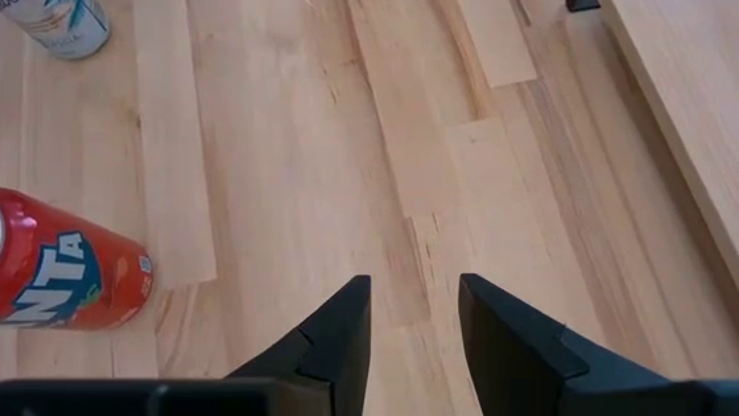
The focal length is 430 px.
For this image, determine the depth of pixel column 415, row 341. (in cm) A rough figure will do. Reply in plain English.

Somewhere near 29 centimeters.

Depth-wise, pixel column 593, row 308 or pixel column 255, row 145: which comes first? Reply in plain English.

Pixel column 593, row 308 is closer.

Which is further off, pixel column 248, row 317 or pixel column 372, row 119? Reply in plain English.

Pixel column 372, row 119, it's more distant.

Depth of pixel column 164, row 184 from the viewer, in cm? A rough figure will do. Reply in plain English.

Approximately 33 centimeters.

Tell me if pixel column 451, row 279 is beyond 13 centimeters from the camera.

Yes

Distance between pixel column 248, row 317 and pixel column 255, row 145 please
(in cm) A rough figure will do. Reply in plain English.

roughly 13 centimeters

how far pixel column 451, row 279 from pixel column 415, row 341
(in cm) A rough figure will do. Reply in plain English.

approx 5 centimeters

